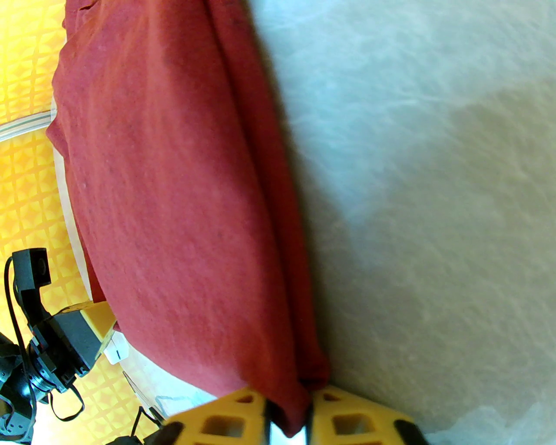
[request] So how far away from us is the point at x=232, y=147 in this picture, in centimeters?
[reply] Looks like 6.4 cm.
